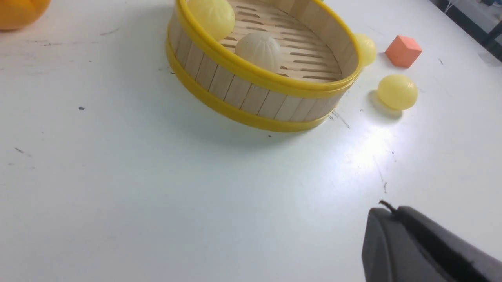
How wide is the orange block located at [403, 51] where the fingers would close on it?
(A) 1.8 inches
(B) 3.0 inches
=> A
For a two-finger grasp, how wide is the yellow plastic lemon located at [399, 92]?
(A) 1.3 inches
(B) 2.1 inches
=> B
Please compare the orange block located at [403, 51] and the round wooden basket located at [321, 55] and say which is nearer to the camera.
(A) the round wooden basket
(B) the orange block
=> A
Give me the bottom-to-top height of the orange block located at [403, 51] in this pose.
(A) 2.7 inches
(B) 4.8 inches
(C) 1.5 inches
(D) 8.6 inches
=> C
